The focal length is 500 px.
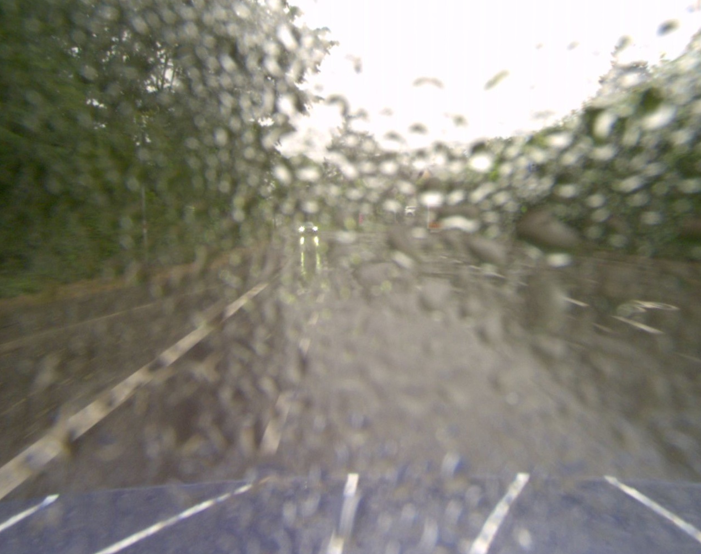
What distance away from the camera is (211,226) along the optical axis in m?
19.0

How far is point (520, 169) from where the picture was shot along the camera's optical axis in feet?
70.0

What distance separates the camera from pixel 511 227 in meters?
24.0

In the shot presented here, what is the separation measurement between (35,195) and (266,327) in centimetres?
560

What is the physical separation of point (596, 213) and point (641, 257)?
2225mm

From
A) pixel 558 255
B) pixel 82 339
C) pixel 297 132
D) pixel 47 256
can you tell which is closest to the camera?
pixel 82 339

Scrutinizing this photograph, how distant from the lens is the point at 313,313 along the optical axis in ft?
29.2

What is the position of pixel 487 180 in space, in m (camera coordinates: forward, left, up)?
(26.13, -7.26, 5.15)

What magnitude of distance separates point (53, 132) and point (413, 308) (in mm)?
7517

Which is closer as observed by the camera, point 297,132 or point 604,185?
point 604,185

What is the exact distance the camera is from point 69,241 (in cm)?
1043

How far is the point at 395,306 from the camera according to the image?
8914mm

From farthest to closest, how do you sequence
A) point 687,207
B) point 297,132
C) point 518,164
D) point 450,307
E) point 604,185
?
point 518,164
point 297,132
point 604,185
point 687,207
point 450,307

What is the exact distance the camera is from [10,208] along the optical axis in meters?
9.10

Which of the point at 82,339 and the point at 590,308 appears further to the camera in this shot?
the point at 590,308

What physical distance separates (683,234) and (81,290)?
1347 centimetres

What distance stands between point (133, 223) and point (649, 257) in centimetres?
1343

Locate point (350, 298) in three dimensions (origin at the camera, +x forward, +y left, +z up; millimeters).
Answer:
(9979, -16, -399)

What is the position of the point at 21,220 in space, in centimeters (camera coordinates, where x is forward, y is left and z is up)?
(928, 608, 107)

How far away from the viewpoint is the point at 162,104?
16.8 meters

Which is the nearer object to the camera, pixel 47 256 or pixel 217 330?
pixel 217 330

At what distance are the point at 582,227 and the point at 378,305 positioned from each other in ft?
34.4

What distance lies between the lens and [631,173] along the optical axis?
13174 mm
